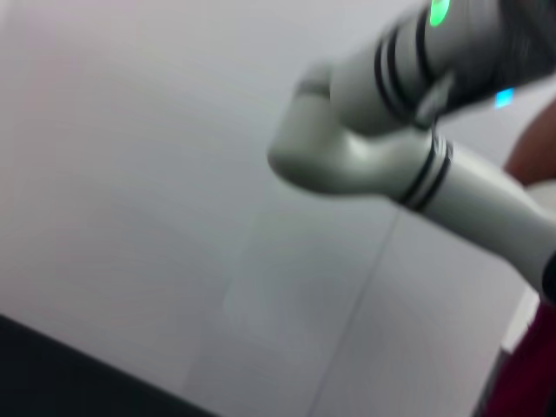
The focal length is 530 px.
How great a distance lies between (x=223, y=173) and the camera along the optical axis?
69.4cm

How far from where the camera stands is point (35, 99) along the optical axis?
63.4 cm

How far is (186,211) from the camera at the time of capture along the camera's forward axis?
2.249 ft

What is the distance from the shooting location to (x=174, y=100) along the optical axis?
0.673 m

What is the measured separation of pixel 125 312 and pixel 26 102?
28.2 centimetres

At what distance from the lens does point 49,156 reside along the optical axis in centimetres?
64.3

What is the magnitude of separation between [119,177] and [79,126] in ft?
0.252

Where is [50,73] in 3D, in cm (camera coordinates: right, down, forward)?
(-26.4, -16.4, 63.7)

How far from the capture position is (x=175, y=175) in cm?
67.9

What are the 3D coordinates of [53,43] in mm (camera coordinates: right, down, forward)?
(-260, -200, 635)

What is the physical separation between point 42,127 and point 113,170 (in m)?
0.095

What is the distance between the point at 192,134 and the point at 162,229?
0.422 ft

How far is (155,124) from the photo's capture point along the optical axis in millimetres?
670

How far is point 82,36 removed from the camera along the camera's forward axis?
0.642 m

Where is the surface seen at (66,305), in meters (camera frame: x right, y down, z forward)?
(-0.254, 0.117, 0.658)

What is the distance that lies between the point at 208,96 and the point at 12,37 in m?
0.236

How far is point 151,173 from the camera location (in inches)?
26.46

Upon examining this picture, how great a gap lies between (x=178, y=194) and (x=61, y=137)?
0.154 metres
